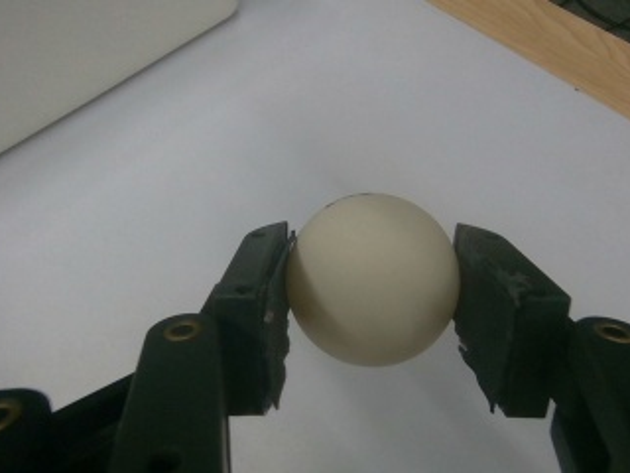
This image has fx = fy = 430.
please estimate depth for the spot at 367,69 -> approx. 0.299 m
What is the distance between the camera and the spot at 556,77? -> approx. 0.290 m
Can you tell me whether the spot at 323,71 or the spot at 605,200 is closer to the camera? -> the spot at 605,200
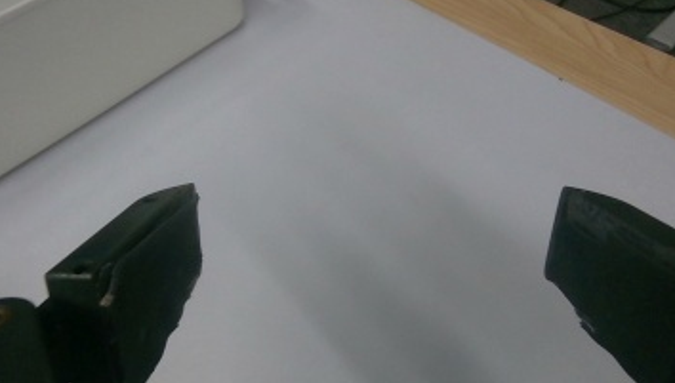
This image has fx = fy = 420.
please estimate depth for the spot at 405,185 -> approx. 0.258 m
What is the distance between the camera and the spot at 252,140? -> approx. 0.286 m
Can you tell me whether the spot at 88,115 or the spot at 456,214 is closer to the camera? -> the spot at 456,214
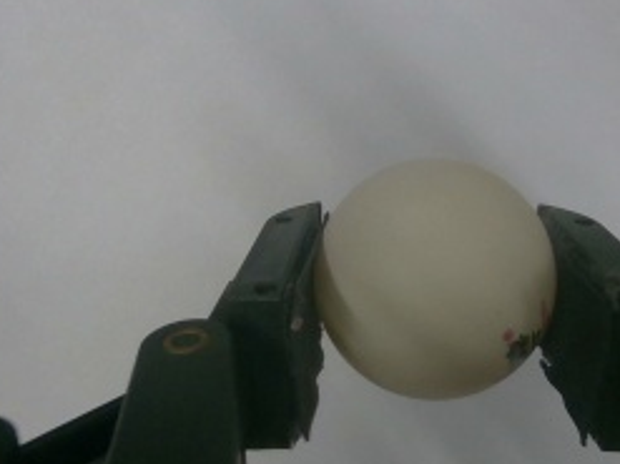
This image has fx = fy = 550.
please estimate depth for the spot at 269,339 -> approx. 0.064 m
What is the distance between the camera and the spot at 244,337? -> approx. 0.064 m
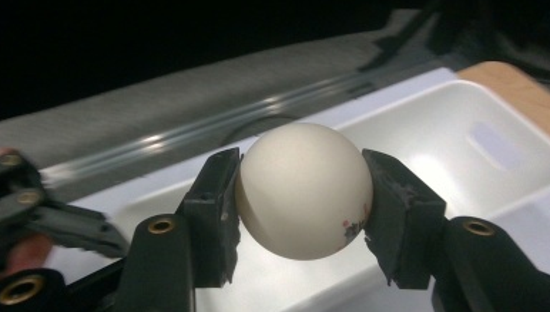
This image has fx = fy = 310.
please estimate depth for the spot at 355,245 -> approx. 0.264 m
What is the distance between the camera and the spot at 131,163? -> approx. 1.179 m
